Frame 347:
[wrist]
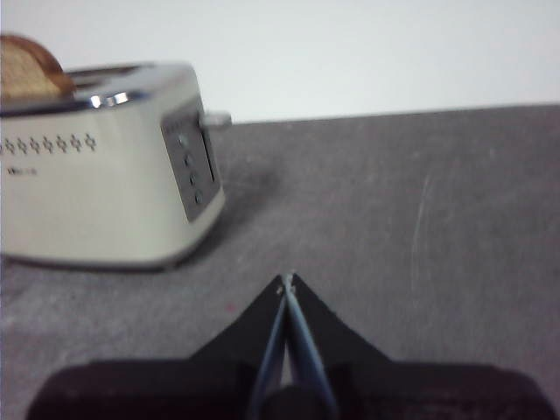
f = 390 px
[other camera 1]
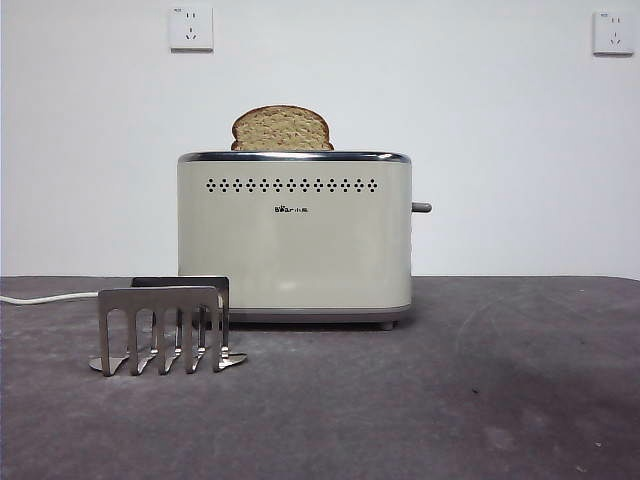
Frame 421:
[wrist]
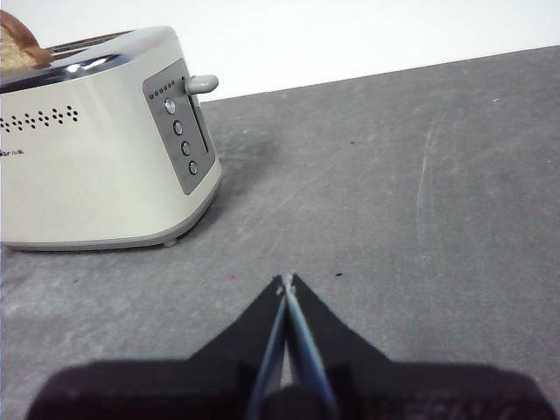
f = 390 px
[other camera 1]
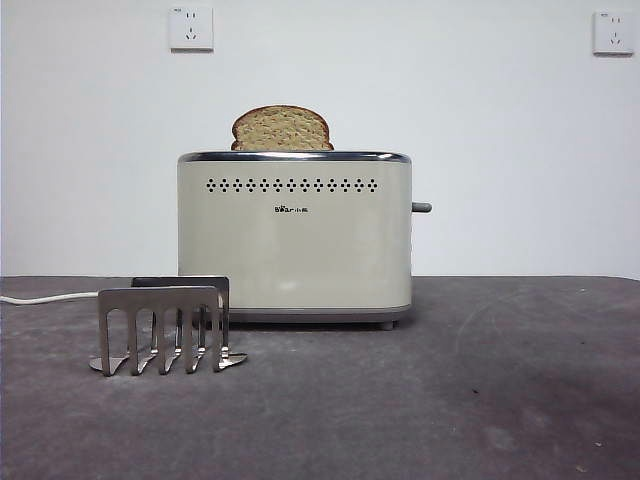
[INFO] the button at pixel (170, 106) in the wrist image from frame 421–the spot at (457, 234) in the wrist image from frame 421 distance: 27 cm
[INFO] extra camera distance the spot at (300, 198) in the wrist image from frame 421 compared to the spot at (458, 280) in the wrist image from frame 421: 14 cm
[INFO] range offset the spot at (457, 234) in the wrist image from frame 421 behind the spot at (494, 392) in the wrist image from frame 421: 27 cm
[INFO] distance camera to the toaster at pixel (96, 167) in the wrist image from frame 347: 33 cm
